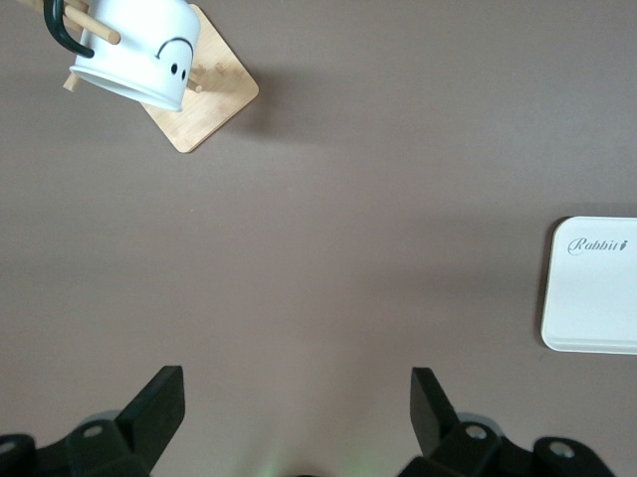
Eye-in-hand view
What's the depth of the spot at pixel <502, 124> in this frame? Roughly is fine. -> Depth: 57 centimeters.
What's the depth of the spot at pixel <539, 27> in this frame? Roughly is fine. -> Depth: 55 centimeters.
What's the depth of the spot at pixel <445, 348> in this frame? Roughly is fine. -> Depth: 64 centimeters.
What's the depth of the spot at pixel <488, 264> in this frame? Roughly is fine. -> Depth: 61 centimeters.
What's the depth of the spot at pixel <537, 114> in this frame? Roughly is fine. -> Depth: 57 centimeters.
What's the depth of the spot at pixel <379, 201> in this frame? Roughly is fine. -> Depth: 61 centimeters.
